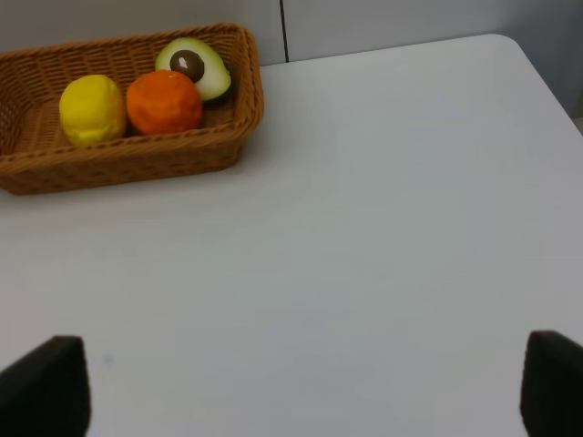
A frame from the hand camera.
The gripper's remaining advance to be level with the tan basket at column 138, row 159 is three hundred ninety-three millimetres.
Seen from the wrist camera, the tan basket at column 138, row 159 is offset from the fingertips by one hundred forty-three millimetres left.
